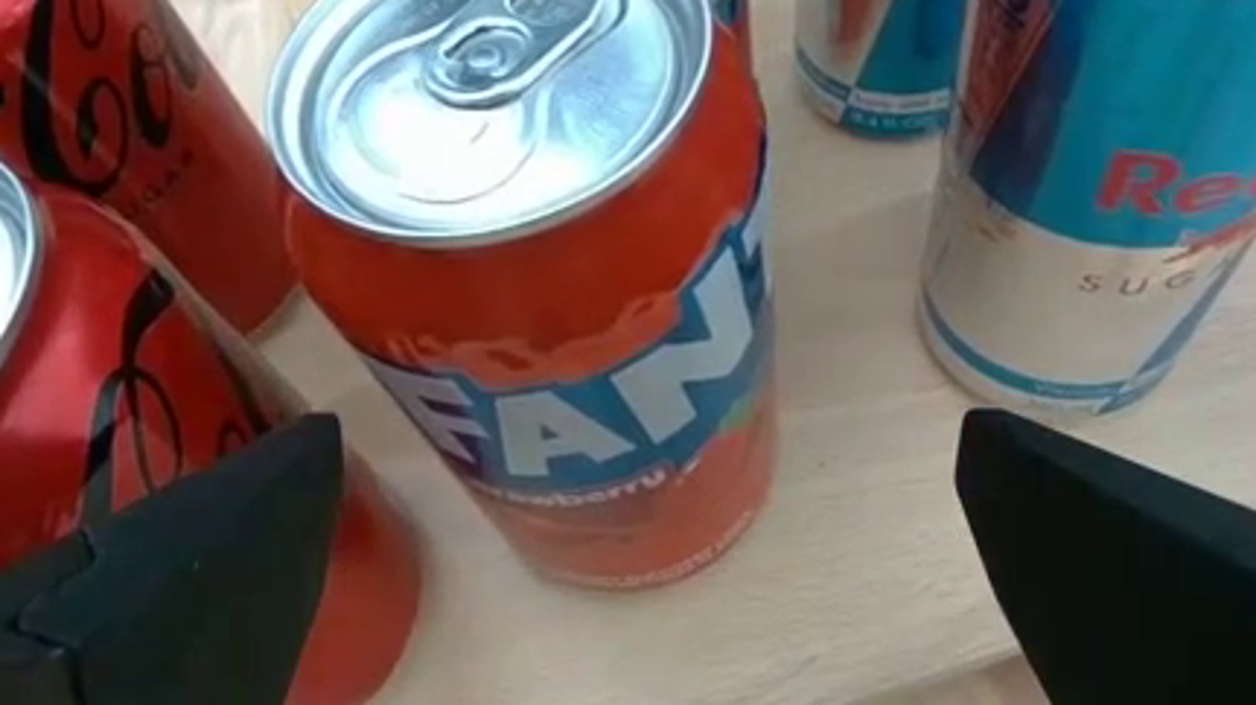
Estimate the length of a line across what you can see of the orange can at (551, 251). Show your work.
Physical size ≈ 5.8 cm
Edge pixels: (317, 300), (765, 208)
Apparent size = √((765 − 317)² + (300 − 208)²) = 457 px
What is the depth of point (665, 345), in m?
0.120
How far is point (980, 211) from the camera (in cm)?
16.1
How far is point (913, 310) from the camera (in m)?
0.221
